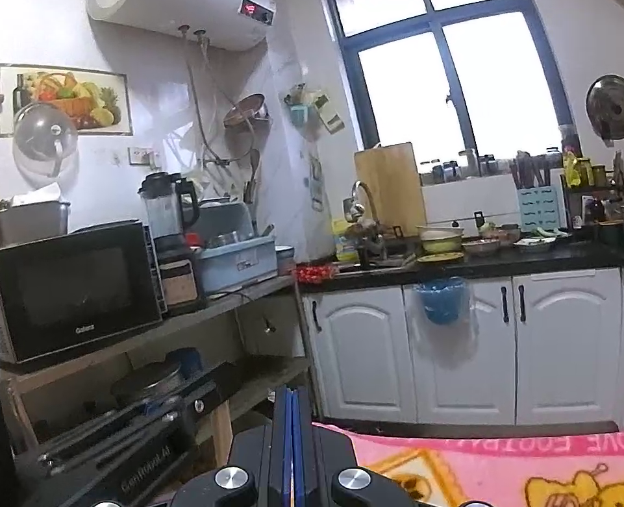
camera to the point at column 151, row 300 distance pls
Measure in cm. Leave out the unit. 93.2
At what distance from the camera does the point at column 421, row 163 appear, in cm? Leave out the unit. 197.0
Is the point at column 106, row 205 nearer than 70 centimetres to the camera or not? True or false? false
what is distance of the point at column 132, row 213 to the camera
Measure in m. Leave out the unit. 1.408
